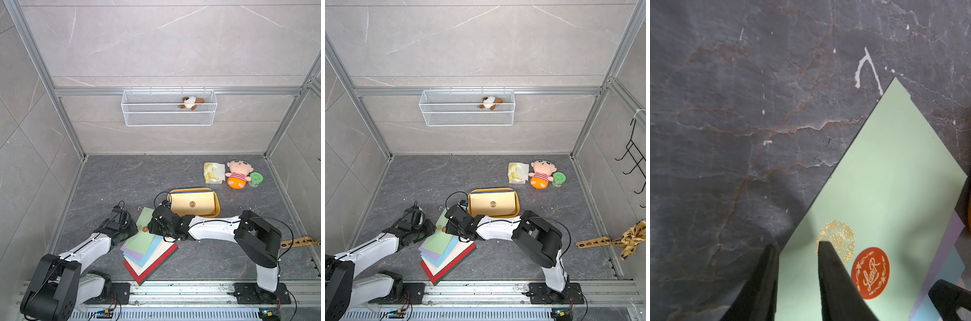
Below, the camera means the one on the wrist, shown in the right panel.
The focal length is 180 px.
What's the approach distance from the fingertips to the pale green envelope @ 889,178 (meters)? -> 0.046 m
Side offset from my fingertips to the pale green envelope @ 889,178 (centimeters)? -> 6.6 cm right
